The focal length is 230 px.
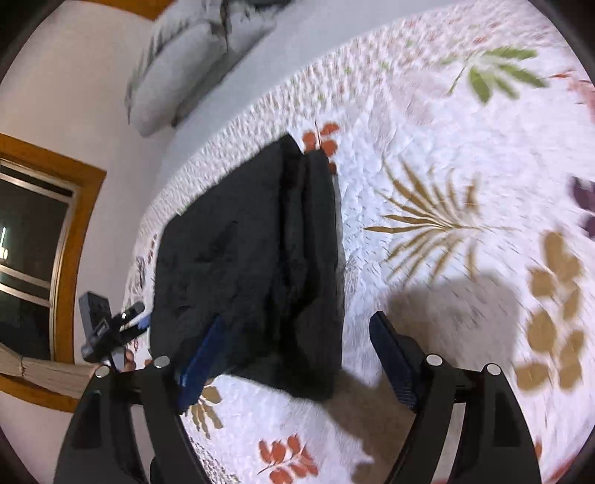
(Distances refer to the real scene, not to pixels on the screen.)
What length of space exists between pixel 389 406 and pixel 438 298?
0.240 ft

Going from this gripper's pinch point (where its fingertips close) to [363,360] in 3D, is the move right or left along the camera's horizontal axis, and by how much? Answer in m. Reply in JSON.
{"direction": "right", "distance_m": 0.043}

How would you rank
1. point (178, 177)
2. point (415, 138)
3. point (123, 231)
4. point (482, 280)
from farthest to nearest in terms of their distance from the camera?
point (123, 231), point (178, 177), point (415, 138), point (482, 280)

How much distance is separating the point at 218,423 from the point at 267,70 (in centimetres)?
68.5

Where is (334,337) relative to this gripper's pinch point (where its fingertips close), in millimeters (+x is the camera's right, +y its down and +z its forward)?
(24, 21, 16)

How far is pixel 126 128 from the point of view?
1195 millimetres

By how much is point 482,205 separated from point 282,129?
26.8cm

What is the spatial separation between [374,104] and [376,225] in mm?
136

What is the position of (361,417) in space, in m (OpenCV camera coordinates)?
(0.043, 0.110, 0.119)

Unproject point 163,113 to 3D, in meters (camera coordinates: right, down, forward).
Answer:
(-0.660, -0.693, 0.833)

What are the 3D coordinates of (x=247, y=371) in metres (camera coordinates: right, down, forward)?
(-0.043, 0.104, 0.178)

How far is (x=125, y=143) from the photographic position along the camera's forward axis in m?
1.210

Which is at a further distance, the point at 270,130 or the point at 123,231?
the point at 123,231

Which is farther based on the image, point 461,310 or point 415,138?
point 415,138

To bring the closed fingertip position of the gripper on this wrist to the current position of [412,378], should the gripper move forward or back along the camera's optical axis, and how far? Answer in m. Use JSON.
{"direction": "back", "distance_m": 0.065}

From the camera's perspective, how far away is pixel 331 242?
167 millimetres

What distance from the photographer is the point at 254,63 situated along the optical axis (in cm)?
52.8

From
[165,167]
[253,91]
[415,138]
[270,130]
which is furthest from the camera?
[165,167]

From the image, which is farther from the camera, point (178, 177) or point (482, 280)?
point (178, 177)

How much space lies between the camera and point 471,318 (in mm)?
93

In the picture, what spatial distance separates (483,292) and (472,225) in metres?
0.040

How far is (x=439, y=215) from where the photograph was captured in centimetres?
12.3

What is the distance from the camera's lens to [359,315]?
146mm

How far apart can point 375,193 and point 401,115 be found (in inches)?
3.27

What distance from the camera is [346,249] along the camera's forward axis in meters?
0.168

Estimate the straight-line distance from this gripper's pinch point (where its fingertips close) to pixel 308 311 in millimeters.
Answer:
28

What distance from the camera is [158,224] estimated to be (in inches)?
23.98
